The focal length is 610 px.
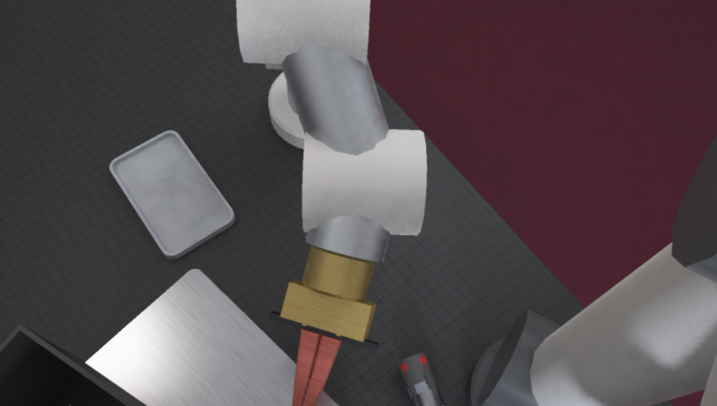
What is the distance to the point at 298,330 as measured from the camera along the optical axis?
2.398 feet

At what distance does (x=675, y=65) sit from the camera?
7.057 ft

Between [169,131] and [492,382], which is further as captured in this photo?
[169,131]

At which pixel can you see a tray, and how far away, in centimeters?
(172,194), 80.0 centimeters

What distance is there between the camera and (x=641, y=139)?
2.00 m

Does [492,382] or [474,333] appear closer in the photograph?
[492,382]

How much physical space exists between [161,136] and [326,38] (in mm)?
397

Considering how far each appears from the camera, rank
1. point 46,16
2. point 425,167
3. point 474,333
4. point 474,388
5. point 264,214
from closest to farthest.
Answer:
point 425,167, point 474,388, point 474,333, point 264,214, point 46,16

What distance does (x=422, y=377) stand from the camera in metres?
0.68

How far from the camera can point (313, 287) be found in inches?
22.13

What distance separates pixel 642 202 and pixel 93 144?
5.381 feet

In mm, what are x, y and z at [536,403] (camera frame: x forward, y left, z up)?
(567, -165, -185)

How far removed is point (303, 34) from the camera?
513mm

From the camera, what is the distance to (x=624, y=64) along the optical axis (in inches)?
84.34

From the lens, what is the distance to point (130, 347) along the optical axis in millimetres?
713

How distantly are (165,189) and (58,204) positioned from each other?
0.444 ft

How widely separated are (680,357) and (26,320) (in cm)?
68.7

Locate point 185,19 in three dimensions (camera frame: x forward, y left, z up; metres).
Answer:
(0.936, 0.264, 0.281)
